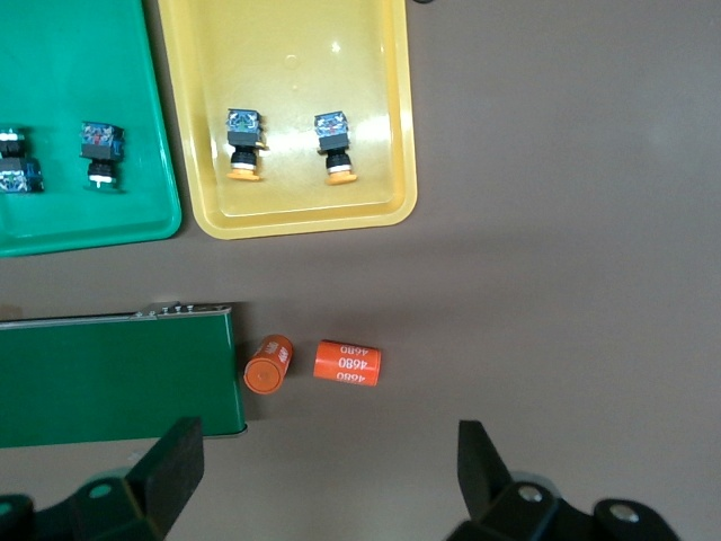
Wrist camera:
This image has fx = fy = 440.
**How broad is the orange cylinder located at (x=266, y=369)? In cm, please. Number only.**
3.9

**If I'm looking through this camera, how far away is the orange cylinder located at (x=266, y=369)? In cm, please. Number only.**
47.5

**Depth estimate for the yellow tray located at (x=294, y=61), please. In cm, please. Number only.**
50.5

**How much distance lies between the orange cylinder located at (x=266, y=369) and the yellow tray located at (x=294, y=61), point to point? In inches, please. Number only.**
13.9

